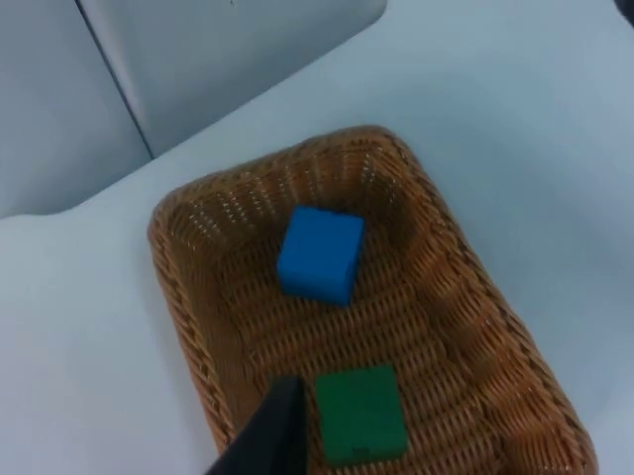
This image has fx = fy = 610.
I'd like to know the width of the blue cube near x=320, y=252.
It's about 0.052 meters across.
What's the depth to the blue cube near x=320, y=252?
Roughly 0.406 meters from the viewpoint.
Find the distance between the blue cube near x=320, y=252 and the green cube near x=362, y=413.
Roughly 0.108 meters in a straight line.
